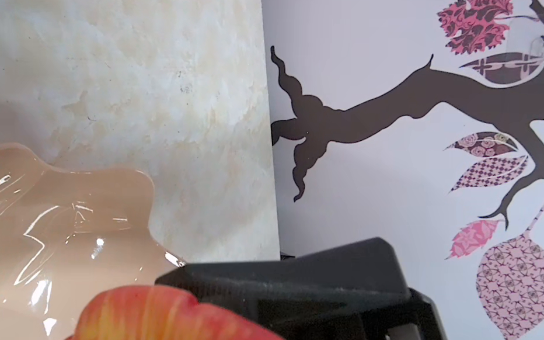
Query: Which one is more distant from the lens: pixel (87, 118) or pixel (219, 157)?
Result: It would be pixel (219, 157).
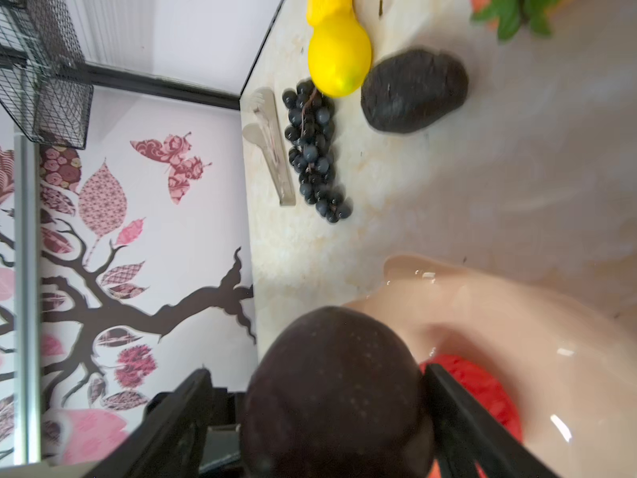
Query: Which one is more distant from the lens: pixel (33, 91) or pixel (617, 182)?
Result: It would be pixel (33, 91).
